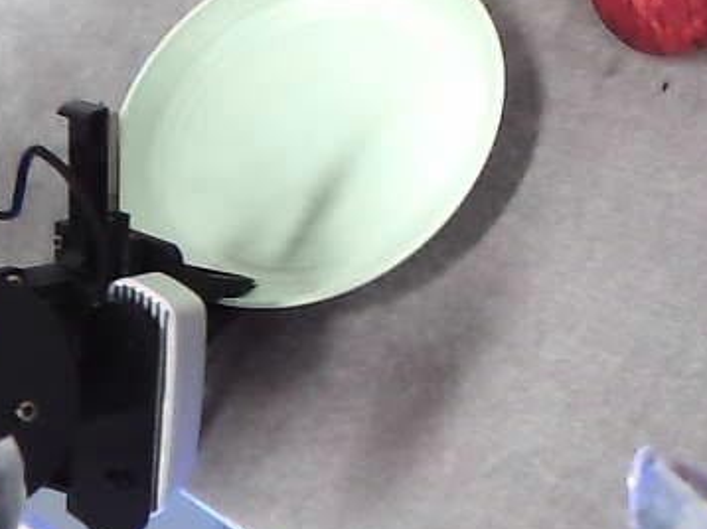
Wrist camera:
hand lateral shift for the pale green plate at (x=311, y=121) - left: 1 cm
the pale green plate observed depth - 45 cm
